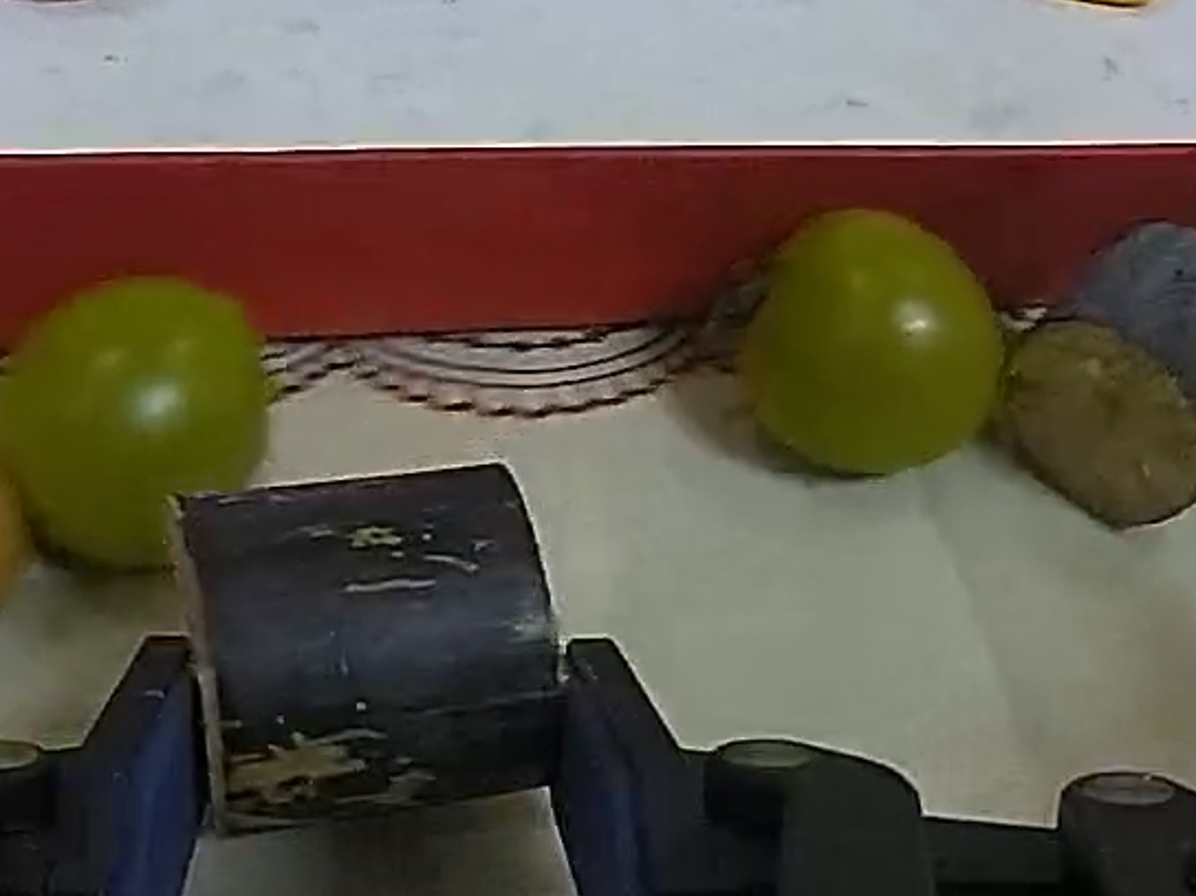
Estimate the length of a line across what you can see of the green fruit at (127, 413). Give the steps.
Real span ≈ 3.5 cm
Edges: (26, 510), (239, 308)
Span in the image = √((239 - 26)² + (510 - 308)²) = 294 px
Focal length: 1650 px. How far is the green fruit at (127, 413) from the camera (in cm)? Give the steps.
Depth = focal length × real span / span in the image = 1650 × 3.5 / 294 = 19.6 cm
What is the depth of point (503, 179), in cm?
21.9
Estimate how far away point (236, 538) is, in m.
0.146
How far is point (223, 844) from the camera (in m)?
0.171
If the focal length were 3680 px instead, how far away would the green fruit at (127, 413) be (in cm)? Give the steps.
Depth = focal length × real span / span in the image = 3680 × 3.5 / 294 = 43.8 cm
